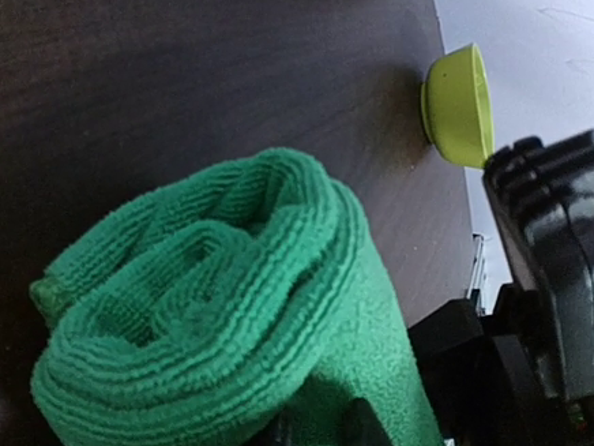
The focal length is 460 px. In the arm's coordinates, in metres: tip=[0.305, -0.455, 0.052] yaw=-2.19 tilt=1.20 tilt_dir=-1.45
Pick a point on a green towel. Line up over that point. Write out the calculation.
Green towel: at (228, 299)
Going straight down, the gripper lands at: (173, 391)
Offset right in the image ≈ -0.034 m, ignoring height (the point only appears right of the landing spot because of the viewpoint)
Offset up in the image ≈ 0.027 m
Image right, in the arm's axes = (cos(yaw), sin(yaw)) = (cos(-2.19), sin(-2.19)) = (-0.580, -0.814)
Image up, in the arm's axes = (-sin(yaw), cos(yaw)) = (0.814, -0.580)
Move = offset right * image right + offset up * image up = -0.034 * (-0.580, -0.814) + 0.027 * (0.814, -0.580) = (0.042, 0.012) m
Target = tip + move = (0.305, -0.455) + (0.042, 0.012) = (0.347, -0.443) m
Length of the move = sqrt(0.042^2 + 0.012^2) = 0.044 m
Lined up before moving (within 0.02 m)? 0.044 >= 0.02, so no
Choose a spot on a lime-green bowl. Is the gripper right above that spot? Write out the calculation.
Lime-green bowl: at (455, 98)
Going straight down, the gripper lands at: (173, 391)
Offset right in the image ≈ 0.241 m
Offset up in the image ≈ 0.178 m
Image right, in the arm's axes = (cos(yaw), sin(yaw)) = (cos(-2.19), sin(-2.19)) = (-0.580, -0.814)
Image up, in the arm's axes = (-sin(yaw), cos(yaw)) = (0.814, -0.580)
Move = offset right * image right + offset up * image up = 0.241 * (-0.580, -0.814) + 0.178 * (0.814, -0.580) = (0.005, -0.299) m
Target = tip + move = (0.305, -0.455) + (0.005, -0.299) = (0.310, -0.754) m
Length of the move = sqrt(0.005^2 + (-0.299)^2) = 0.299 m
Lined up (within 0.02 m)? 0.299 >= 0.02, so no
